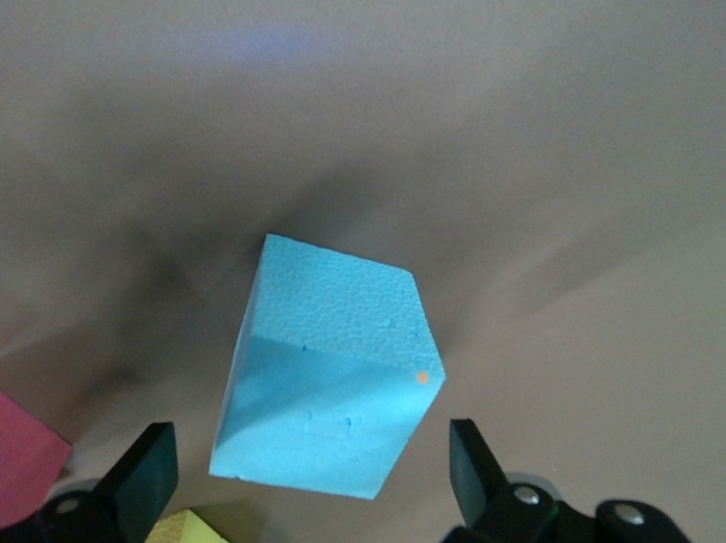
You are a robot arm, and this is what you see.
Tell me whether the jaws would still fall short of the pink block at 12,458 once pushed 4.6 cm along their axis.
no
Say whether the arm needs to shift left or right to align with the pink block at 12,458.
left
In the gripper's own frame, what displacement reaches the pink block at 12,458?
left 13.0 cm, then down 2.9 cm, then forward 2.9 cm
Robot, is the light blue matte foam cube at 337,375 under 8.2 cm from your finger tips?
yes
